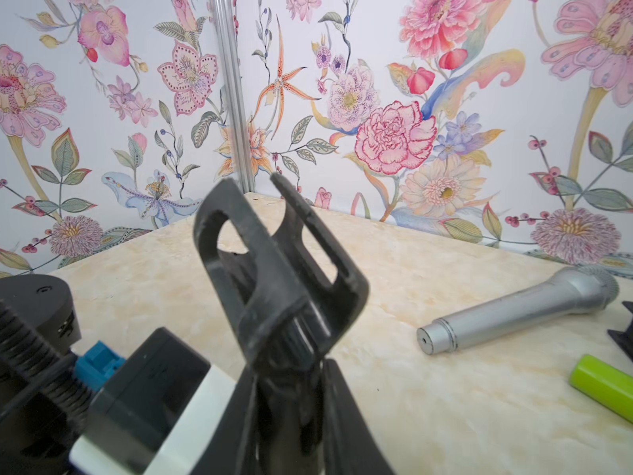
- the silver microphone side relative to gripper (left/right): Right
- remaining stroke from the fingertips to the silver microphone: 0.175 metres
